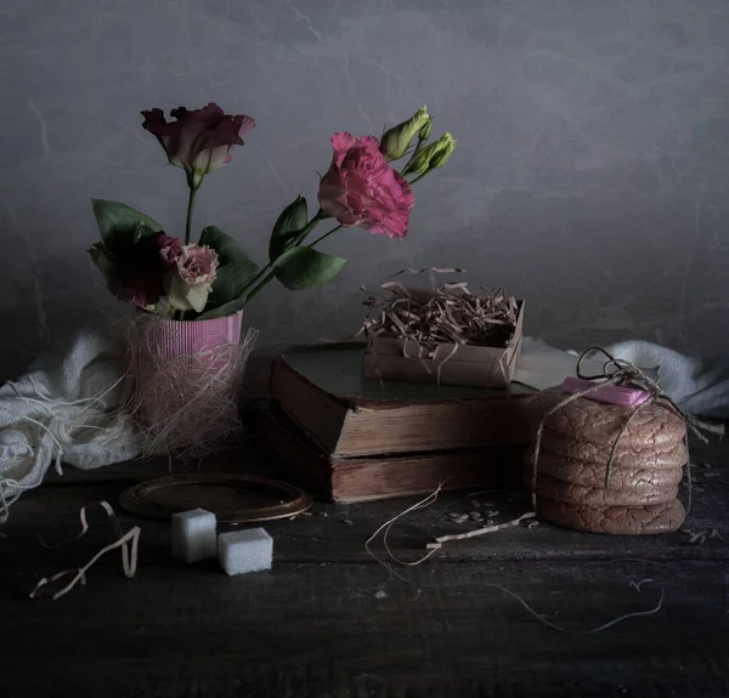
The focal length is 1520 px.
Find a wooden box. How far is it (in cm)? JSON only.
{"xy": [444, 358], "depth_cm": 74.8}
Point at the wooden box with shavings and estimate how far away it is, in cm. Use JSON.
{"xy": [442, 335], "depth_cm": 76.9}
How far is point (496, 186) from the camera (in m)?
0.94
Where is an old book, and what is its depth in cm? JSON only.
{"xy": [386, 469], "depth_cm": 71.9}
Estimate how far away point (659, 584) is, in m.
0.64
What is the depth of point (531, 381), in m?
0.76
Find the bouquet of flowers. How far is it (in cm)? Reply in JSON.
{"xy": [289, 249], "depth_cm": 78.3}
